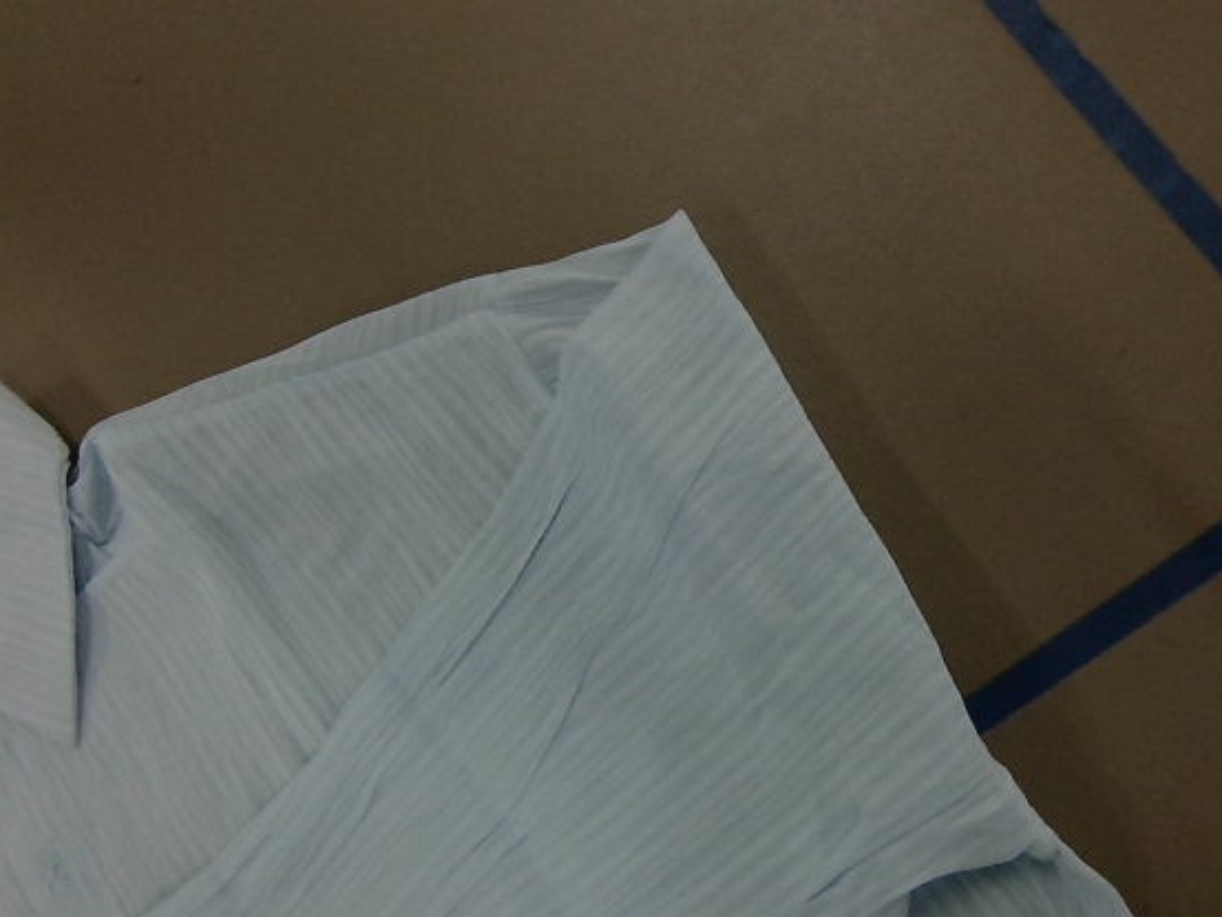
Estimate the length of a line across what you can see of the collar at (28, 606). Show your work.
True size ≈ 10.9 cm
Edge pixels: (28, 409), (28, 725)
Size in the image = 725 - 409 = 316 px
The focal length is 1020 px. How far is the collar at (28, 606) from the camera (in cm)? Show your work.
Distance = focal length × true size / size in the image = 1020 × 10.9 / 316 = 35.2 cm
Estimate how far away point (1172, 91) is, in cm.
25.4
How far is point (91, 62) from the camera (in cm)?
34.8
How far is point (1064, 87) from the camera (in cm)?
26.1
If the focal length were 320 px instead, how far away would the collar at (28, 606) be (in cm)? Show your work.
Distance = focal length × true size / size in the image = 320 × 10.9 / 316 = 11.0 cm
